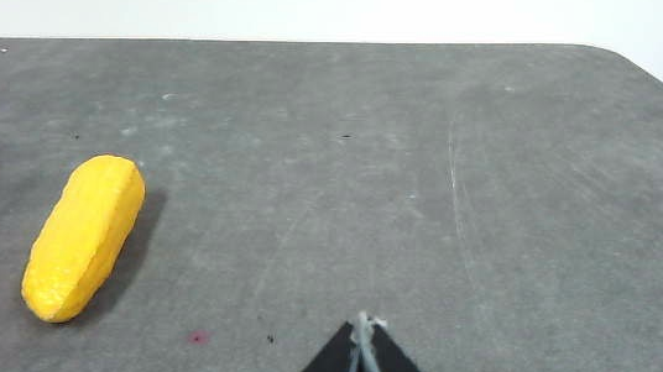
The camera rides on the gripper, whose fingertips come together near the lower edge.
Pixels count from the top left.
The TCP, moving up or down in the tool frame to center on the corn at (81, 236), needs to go 4.0 cm down.
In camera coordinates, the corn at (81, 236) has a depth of 29.8 cm.
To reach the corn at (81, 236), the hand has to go left.
